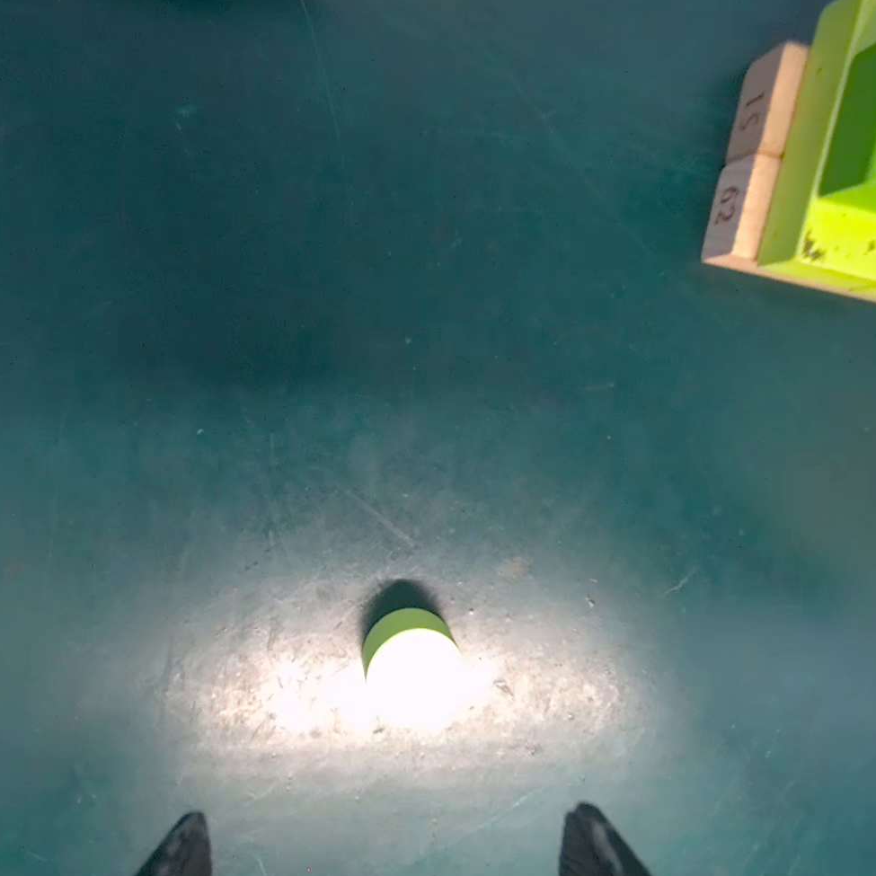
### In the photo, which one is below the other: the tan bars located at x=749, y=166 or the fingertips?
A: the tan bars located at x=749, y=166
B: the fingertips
B

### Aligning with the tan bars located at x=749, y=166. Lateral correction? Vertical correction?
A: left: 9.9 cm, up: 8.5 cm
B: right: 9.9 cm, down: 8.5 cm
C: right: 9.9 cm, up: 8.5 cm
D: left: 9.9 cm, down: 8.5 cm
C

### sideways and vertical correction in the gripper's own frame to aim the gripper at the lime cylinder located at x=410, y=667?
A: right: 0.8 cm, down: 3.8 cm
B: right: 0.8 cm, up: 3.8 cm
A

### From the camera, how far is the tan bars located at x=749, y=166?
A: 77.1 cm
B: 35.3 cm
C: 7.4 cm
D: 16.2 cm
D

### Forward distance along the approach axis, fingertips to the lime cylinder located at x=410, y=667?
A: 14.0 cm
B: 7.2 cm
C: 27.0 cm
B

